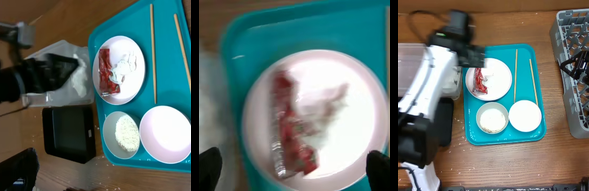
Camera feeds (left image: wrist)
sideways move to the grey-green bowl at (110, 127) = Left 29 millimetres
lateral move to align with the tissue wad at (123, 69) = Right 9 millimetres
fingertips to the tissue wad at (123, 69) along approach axis = 387 millimetres
axial distance tip to the grey-green bowl at (110, 127) = 333 millimetres
